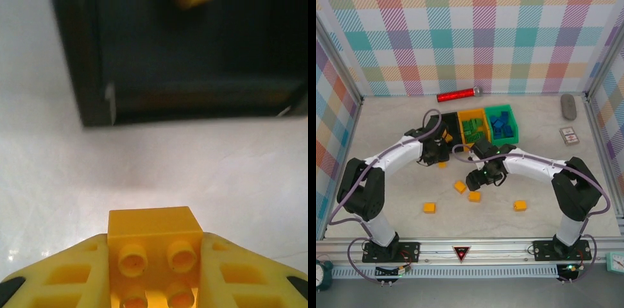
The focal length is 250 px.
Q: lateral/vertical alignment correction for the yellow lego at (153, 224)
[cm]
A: Move the gripper 0.1 cm to the left and 1.3 cm up.
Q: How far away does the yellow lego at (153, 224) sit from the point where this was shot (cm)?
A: It's about 8.5 cm away.
